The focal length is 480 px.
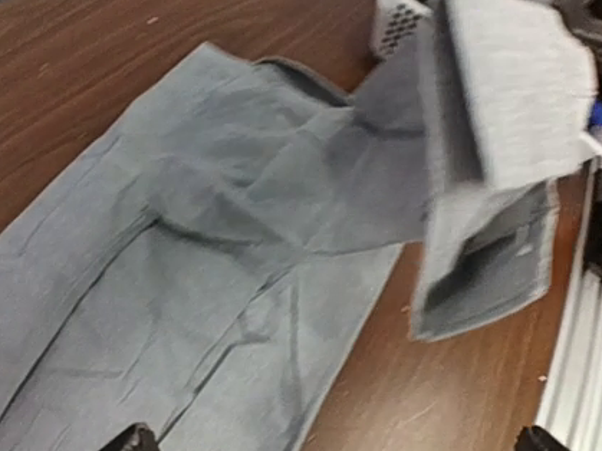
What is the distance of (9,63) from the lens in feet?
1.307

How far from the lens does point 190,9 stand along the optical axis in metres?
0.517

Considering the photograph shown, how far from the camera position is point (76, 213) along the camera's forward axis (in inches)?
12.67

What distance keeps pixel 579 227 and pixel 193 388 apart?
1.558 ft

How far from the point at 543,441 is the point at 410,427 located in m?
0.278

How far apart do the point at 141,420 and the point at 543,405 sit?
332 millimetres

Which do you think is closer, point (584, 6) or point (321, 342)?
point (584, 6)

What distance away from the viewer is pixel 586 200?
55.4 centimetres

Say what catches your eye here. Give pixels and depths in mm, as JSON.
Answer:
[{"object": "bin", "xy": [403, 6], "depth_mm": 472}, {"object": "flat trousers", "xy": [147, 279], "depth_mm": 323}]

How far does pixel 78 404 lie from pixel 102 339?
0.046 meters

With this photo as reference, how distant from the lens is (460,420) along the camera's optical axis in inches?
13.68

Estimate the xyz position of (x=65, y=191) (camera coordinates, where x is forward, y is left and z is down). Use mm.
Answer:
(337, 179, -24)

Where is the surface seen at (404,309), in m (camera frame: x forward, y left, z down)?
(0.388, -0.085, 0.070)

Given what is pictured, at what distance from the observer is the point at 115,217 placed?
12.94 inches

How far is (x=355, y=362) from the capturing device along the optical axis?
35.0cm

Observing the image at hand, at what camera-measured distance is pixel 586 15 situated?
0.465 feet

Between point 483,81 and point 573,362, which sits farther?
point 573,362
